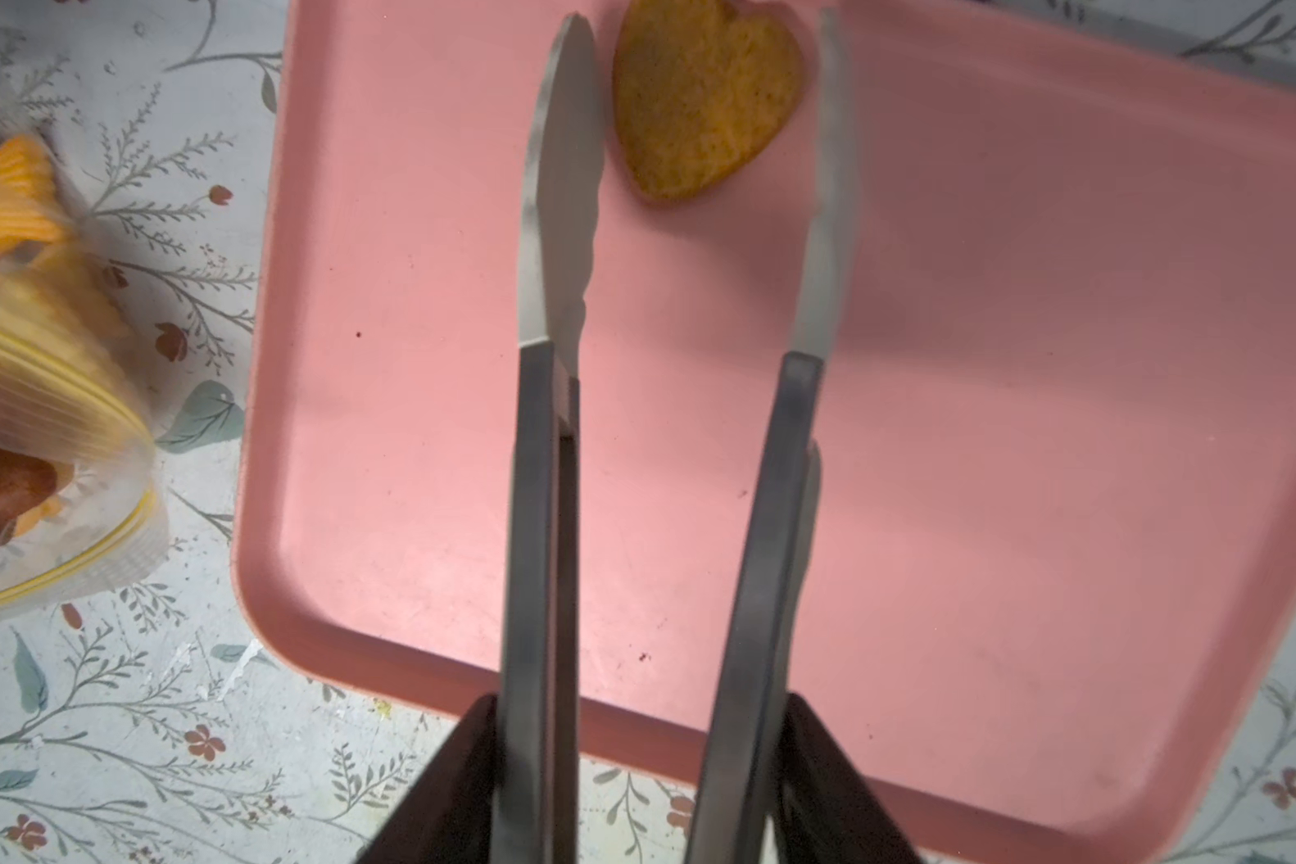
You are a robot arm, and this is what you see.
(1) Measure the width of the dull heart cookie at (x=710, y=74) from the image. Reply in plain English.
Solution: The dull heart cookie at (x=710, y=74) has a width of 4.6 centimetres.
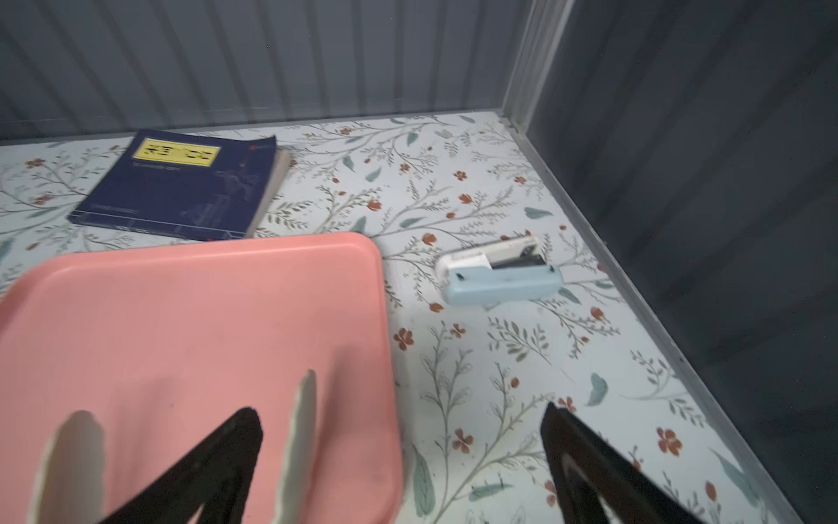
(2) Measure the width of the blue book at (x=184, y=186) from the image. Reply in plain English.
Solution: The blue book at (x=184, y=186) has a width of 18.4 centimetres.
